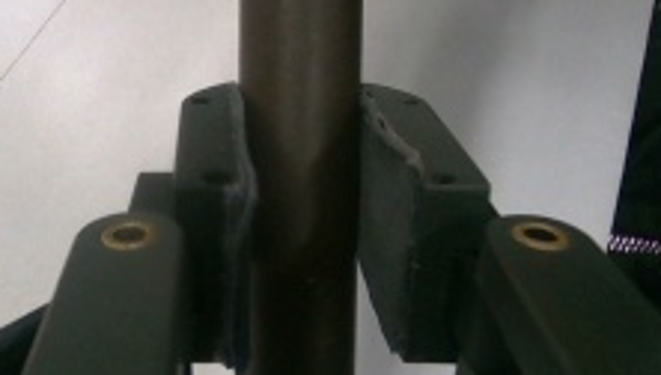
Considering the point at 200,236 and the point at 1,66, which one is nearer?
the point at 200,236

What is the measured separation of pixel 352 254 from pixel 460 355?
0.025 m

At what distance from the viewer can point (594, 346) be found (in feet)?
0.215

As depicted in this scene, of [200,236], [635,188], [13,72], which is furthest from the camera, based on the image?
[635,188]

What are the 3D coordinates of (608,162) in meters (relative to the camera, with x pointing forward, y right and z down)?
(0.220, 0.089, -0.008)

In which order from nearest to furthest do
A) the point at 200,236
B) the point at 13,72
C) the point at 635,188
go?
the point at 200,236
the point at 13,72
the point at 635,188

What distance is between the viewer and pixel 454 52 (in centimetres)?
23.6

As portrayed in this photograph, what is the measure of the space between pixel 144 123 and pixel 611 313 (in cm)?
16.8

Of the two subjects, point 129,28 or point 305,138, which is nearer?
point 305,138

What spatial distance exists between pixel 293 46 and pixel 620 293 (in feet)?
0.179

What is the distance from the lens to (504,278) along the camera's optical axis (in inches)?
3.00

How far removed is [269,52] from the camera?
0.098 meters

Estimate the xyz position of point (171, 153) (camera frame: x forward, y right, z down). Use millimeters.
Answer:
(203, -51, -11)

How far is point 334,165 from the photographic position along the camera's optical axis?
10.2 cm

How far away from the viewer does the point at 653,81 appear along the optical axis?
0.305 meters

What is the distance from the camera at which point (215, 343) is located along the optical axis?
0.084 meters

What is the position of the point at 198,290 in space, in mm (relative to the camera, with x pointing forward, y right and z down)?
(83, -17, 13)

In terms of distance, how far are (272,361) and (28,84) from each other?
0.159m

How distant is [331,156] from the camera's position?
0.334ft

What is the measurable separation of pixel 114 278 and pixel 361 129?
0.051 m

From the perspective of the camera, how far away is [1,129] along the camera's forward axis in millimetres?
201

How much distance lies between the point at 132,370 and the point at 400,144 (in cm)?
5.2

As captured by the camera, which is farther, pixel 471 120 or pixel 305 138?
pixel 471 120
